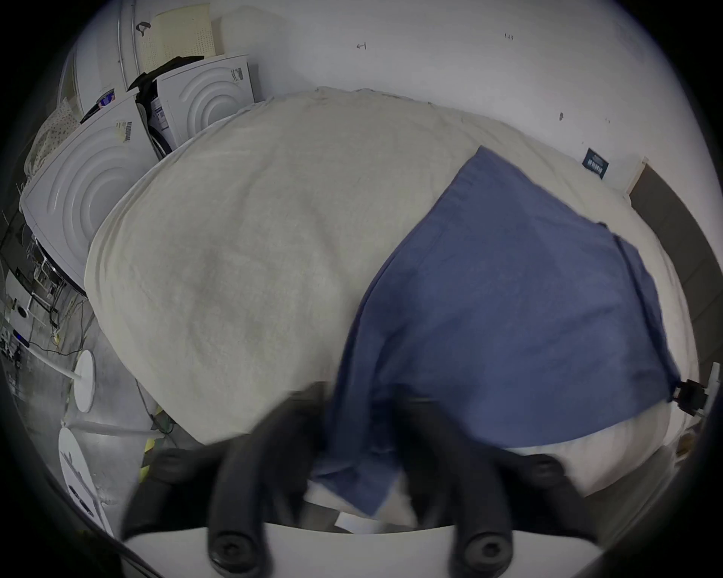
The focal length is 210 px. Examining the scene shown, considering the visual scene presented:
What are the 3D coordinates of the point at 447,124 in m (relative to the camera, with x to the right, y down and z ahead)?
(0.219, -0.422, 0.411)

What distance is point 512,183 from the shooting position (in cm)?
25.3

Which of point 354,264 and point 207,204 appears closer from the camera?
point 354,264

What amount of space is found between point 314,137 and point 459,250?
0.325 metres

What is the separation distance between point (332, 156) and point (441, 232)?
0.664 ft

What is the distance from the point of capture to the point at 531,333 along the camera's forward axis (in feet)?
0.480

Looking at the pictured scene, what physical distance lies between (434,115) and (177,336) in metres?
0.749

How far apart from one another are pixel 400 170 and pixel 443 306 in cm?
19.9

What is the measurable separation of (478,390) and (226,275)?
0.237 meters

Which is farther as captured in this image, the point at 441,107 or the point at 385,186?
the point at 441,107

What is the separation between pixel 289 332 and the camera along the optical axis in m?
0.148

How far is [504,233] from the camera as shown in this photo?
0.212 meters

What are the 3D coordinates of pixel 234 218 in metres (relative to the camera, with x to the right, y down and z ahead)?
(-0.146, -0.082, 0.209)

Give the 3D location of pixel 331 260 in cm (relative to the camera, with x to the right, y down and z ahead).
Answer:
(-2.6, -2.5, 18.0)

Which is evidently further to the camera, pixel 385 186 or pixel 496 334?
pixel 385 186

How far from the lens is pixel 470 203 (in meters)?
0.225

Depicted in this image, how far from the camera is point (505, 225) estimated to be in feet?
0.718

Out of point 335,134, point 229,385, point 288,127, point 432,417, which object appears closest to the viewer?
point 432,417

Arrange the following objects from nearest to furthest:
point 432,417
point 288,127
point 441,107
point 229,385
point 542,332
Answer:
point 432,417
point 229,385
point 542,332
point 288,127
point 441,107

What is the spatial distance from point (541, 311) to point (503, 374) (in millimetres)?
75

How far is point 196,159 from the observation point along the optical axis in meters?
0.325

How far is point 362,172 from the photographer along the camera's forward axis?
0.253 m

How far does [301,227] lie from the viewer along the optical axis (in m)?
0.200
